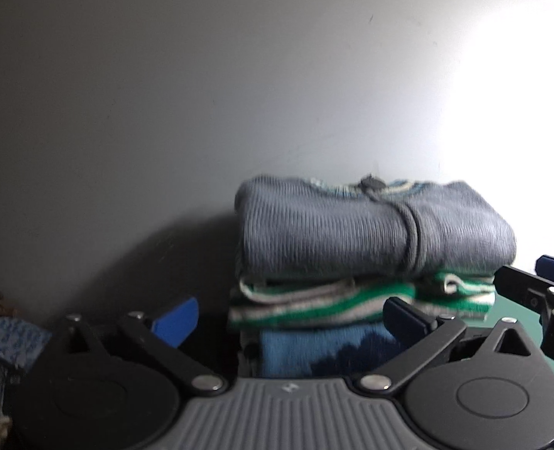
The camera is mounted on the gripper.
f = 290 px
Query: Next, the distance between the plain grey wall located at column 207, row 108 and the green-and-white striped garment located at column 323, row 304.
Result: 24.1 centimeters
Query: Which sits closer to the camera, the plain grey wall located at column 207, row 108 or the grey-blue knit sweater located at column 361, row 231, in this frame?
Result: The grey-blue knit sweater
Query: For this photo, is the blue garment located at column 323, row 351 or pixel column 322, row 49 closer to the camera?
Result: The blue garment located at column 323, row 351
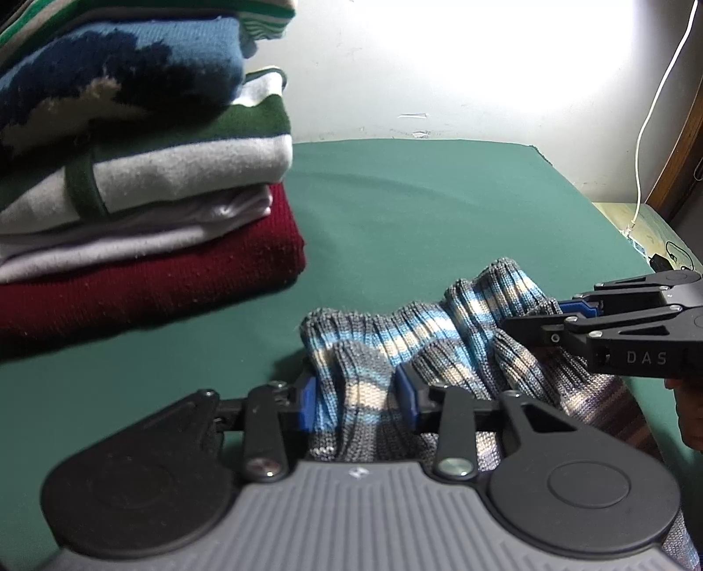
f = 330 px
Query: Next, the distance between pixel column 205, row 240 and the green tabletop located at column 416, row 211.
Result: 19.0 centimeters
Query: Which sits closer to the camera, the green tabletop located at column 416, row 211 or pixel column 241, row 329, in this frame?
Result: Pixel column 241, row 329
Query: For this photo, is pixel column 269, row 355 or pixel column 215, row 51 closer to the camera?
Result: Pixel column 215, row 51
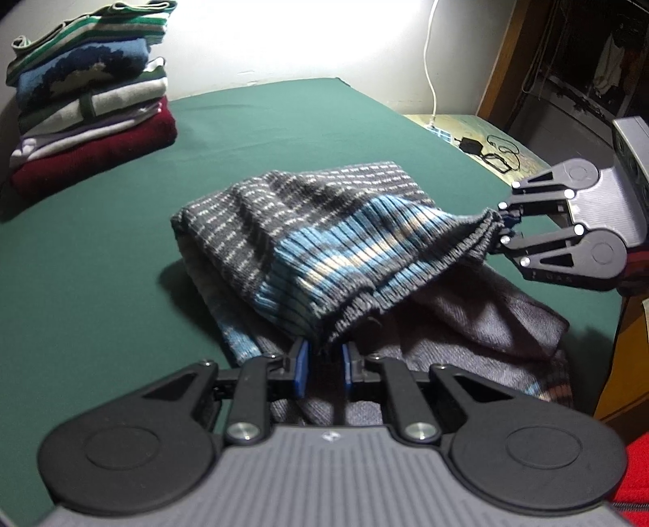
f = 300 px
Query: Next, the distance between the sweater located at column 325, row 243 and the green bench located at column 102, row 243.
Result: 22.2 centimeters
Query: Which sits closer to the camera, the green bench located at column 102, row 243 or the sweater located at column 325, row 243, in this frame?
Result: The sweater
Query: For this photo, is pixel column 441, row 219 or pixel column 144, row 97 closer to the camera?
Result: Pixel column 441, row 219
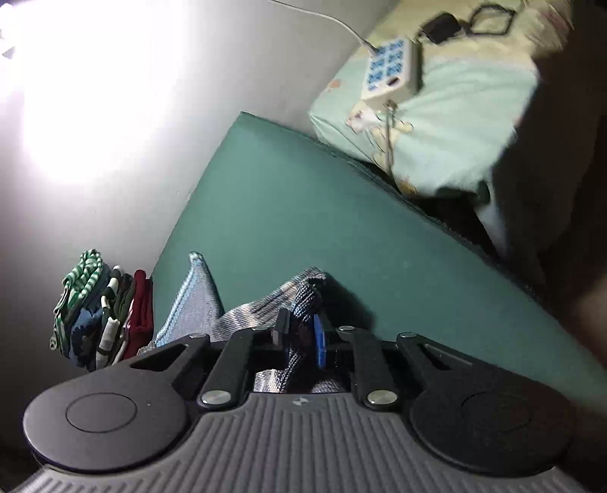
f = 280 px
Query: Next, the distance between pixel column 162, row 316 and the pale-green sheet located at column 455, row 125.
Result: 57.6 centimeters
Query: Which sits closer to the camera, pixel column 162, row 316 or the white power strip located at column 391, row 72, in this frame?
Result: The white power strip located at column 391, row 72
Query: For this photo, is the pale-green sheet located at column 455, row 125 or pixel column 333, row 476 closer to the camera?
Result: Pixel column 333, row 476
